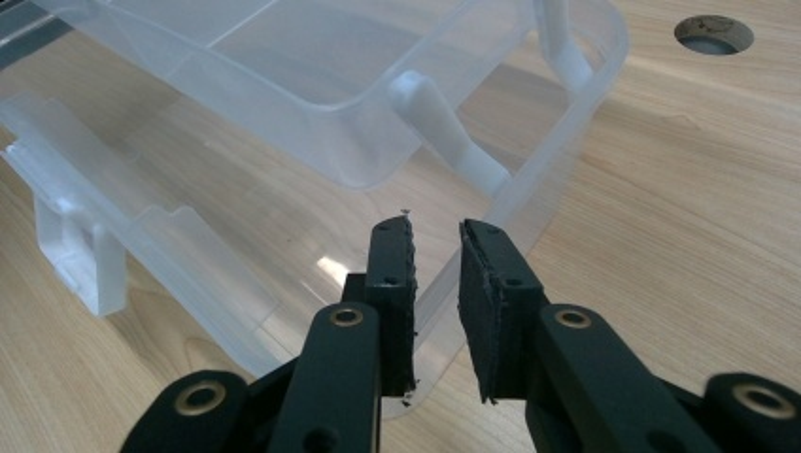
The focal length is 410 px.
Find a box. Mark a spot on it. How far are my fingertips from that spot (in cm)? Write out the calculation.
Where the fingertips would meet: at (432, 250), depth ≈ 11.2 cm
Box: at (231, 176), depth ≈ 28.4 cm
Forward = object depth − fingertip depth = 28.4 − 11.2 = 17.2 cm
Right of the fingertips ≈ -12.5 cm
Down from the fingertips ≈ -4.1 cm
Straight-line distance = √(forward² + right² + down²) = √(17.2² + (-12.5)² + (-4.1)²) = 21.7 cm
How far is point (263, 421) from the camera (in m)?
0.062
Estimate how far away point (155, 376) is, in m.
0.211
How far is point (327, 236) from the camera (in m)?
0.245
